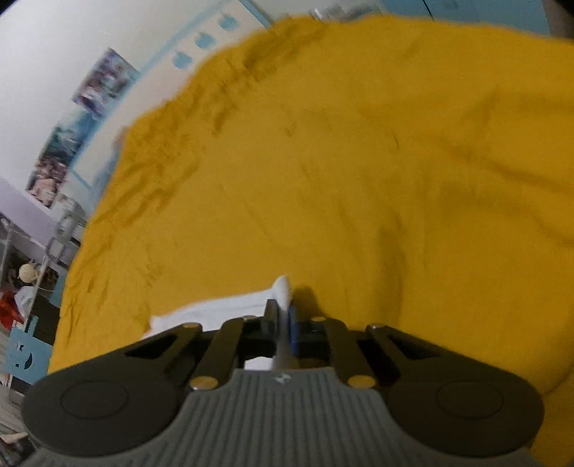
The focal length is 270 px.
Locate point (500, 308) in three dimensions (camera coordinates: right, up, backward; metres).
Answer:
(0.107, -0.032, -0.096)

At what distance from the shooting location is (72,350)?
1.821 feet

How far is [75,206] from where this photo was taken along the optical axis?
61.95 inches

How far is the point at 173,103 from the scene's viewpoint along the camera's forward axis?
3.313ft

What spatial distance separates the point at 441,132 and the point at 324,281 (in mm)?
153

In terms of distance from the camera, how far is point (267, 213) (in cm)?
26.4

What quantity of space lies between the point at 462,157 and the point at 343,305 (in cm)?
13.4

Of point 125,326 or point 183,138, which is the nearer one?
point 125,326

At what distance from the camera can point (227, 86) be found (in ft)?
2.800

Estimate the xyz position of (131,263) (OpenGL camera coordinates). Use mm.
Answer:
(-340, -44, -528)

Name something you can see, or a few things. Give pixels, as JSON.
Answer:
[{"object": "cluttered shelf", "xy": [25, 280]}]

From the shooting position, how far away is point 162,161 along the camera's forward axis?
38.23 inches

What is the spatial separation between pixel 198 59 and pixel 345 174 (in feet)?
5.004

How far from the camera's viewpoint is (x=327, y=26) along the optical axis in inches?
31.71

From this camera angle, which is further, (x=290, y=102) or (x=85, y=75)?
(x=85, y=75)

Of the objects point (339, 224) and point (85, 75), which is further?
point (85, 75)

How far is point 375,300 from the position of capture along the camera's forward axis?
0.146m

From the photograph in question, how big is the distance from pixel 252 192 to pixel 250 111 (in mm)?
328
